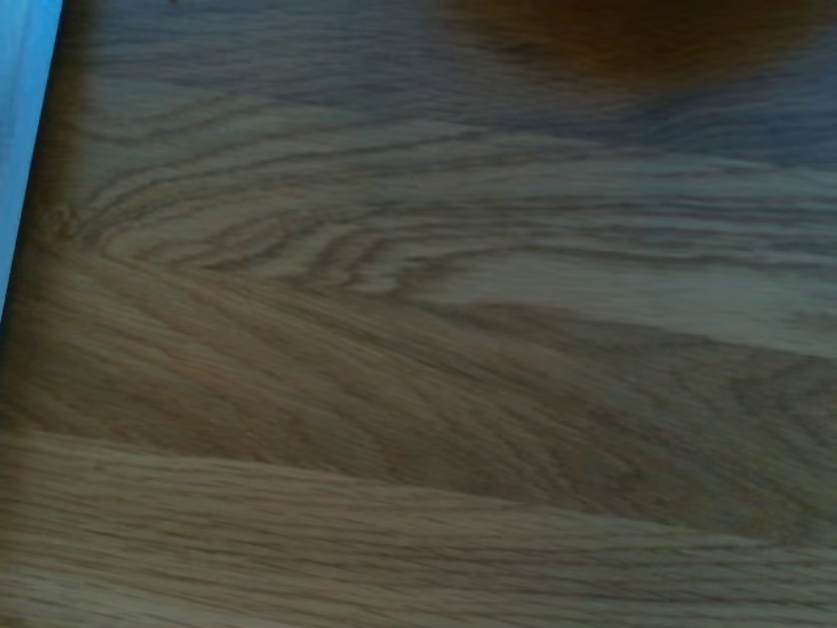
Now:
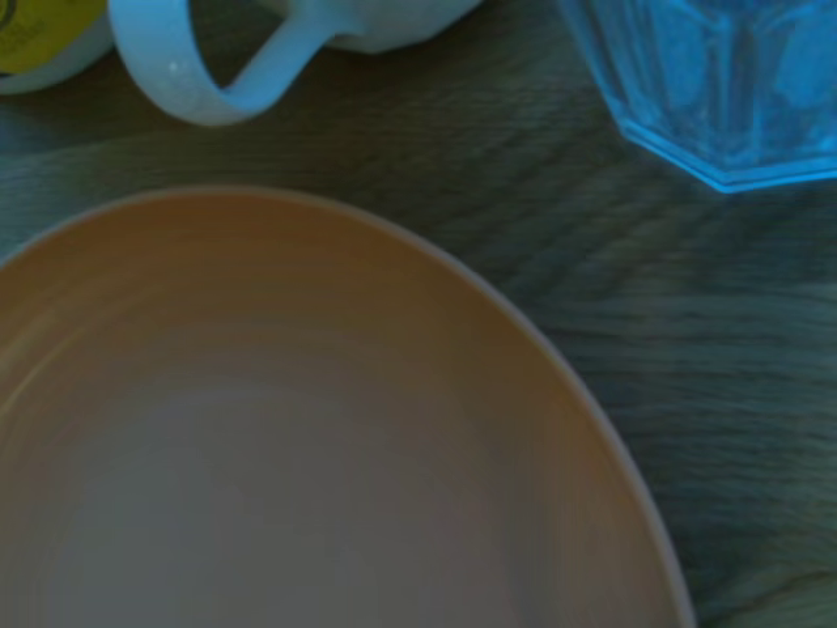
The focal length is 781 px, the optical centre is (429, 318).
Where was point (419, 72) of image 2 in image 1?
out of view
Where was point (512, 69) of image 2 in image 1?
out of view
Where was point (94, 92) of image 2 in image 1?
out of view
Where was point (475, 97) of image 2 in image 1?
out of view
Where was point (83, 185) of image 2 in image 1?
out of view
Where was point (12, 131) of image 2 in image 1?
out of view
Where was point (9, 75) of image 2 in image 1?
out of view
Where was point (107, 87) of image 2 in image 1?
out of view
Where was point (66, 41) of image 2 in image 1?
out of view
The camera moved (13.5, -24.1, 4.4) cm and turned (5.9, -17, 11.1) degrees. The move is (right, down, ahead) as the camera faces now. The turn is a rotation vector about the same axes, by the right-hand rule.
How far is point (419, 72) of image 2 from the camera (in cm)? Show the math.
Match in image 1: out of view, so can't triangulate
Depth by eye: about 19.9 cm
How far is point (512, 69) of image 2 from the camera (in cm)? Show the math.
Match in image 1: out of view, so can't triangulate
Depth by eye: about 19.1 cm
